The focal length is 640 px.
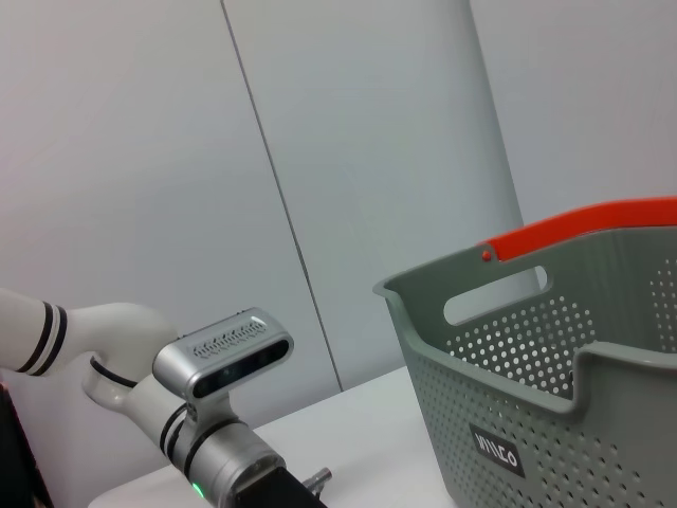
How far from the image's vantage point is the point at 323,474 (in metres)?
0.661

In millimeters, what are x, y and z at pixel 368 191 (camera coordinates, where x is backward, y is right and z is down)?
(-916, 34, -95)

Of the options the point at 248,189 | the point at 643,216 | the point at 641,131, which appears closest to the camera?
the point at 643,216

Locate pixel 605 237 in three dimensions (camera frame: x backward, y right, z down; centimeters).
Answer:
(-61.2, 24.7, -1.9)

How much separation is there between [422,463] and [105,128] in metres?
0.541

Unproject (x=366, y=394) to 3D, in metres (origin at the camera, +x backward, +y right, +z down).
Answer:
(-0.869, 0.029, 0.186)

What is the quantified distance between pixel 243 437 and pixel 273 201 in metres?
0.447

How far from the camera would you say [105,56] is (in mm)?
783

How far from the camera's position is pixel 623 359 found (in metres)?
0.261

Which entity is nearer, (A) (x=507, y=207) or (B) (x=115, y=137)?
(B) (x=115, y=137)

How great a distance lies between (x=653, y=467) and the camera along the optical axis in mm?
278

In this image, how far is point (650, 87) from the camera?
682 mm

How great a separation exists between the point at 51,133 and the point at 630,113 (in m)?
0.671

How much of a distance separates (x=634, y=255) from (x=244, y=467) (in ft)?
1.299

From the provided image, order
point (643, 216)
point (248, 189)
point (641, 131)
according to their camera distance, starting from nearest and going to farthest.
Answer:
point (643, 216)
point (641, 131)
point (248, 189)

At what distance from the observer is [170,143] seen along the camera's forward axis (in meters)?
0.819

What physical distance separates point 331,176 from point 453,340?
0.378m

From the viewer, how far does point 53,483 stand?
801 mm

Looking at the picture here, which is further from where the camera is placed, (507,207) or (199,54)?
(507,207)

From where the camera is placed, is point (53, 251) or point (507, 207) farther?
point (507, 207)

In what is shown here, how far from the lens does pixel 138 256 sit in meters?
0.820

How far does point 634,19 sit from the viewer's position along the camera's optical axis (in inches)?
26.47

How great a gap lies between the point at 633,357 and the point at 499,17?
70.0 cm
